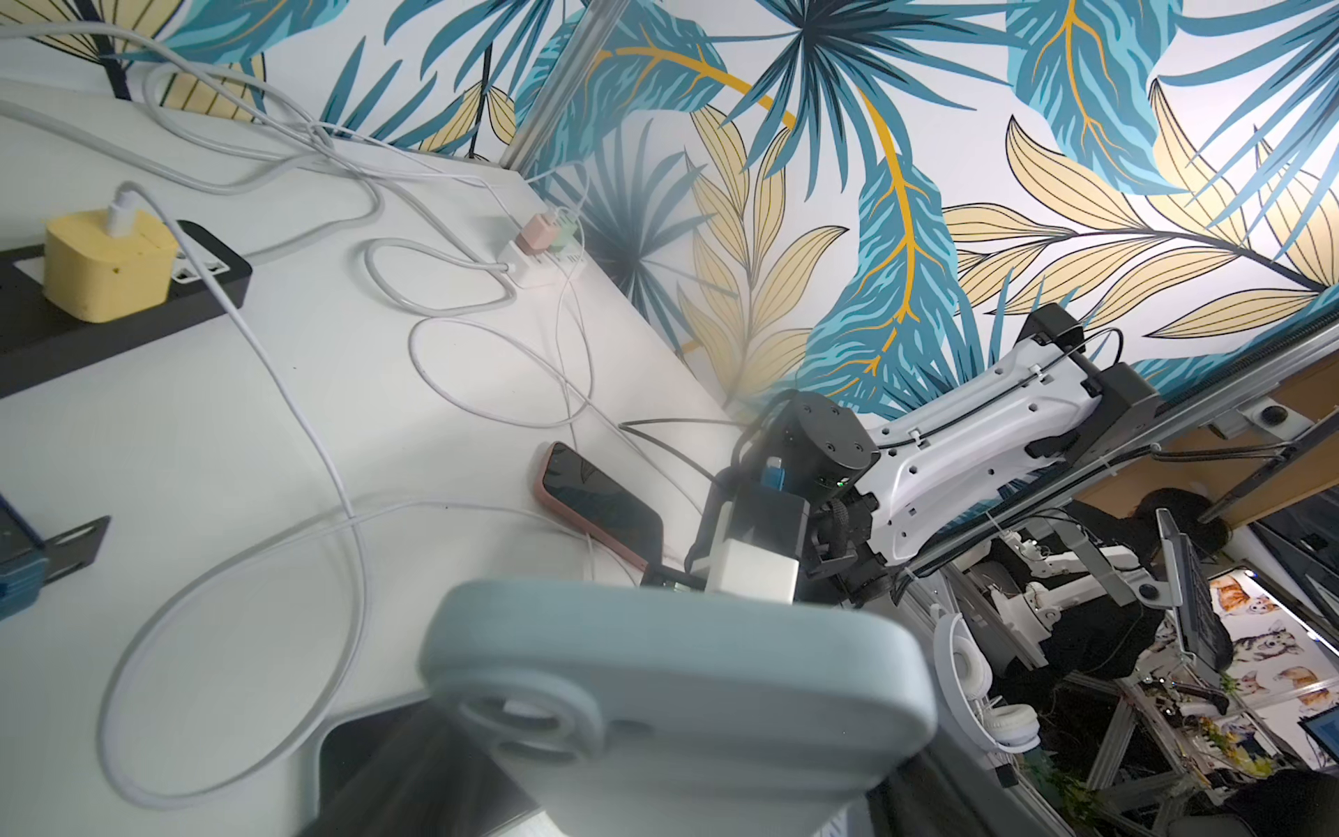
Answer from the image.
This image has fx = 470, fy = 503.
**Question:** Please, the length of the phone at (x=579, y=492) (inches)?
**Answer:** About 5.9 inches

**Question:** Which is nearer to the camera, would you say: the phone at (x=579, y=492) or the yellow charger at (x=118, y=266)?
**Answer:** The yellow charger

